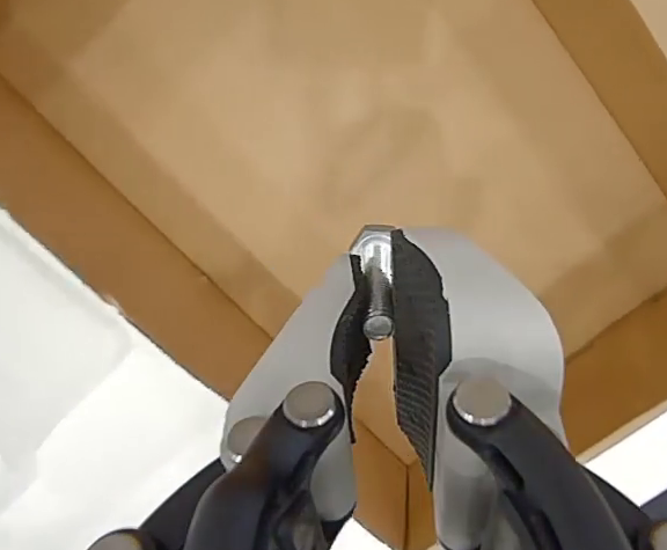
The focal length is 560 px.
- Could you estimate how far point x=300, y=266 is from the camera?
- Approximately 290 millimetres.
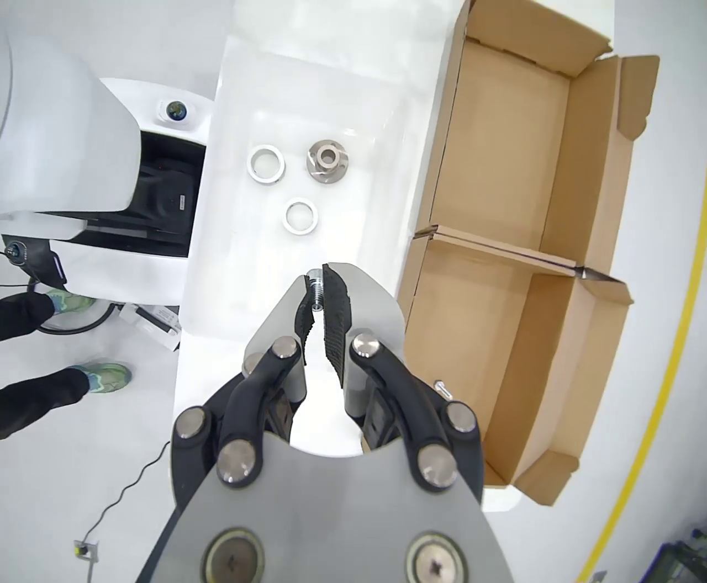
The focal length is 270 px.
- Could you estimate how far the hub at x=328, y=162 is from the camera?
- Approximately 352 millimetres.
